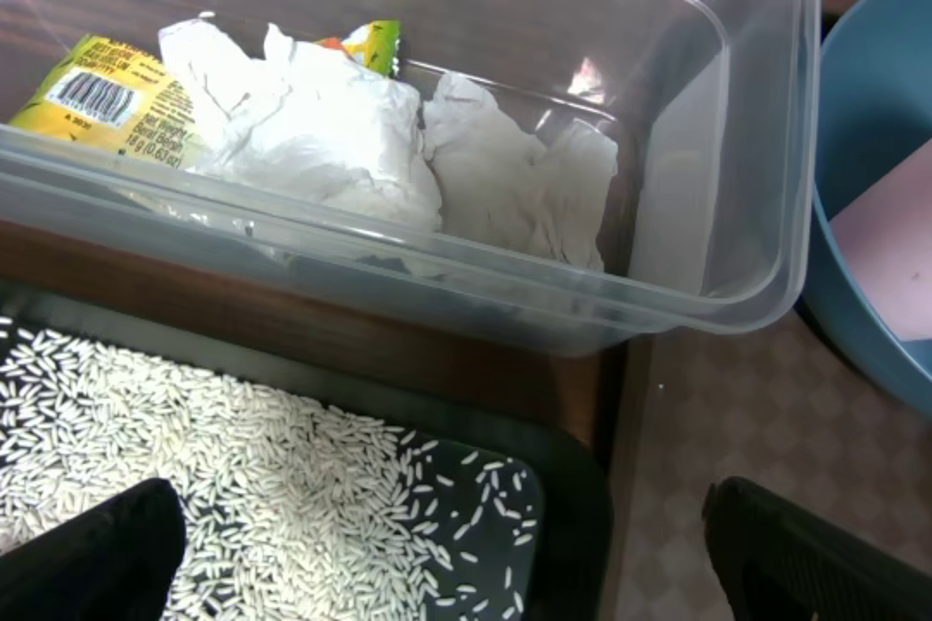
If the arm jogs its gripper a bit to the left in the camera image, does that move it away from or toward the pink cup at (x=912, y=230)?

away from

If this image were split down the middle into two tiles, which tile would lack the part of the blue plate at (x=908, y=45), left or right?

left

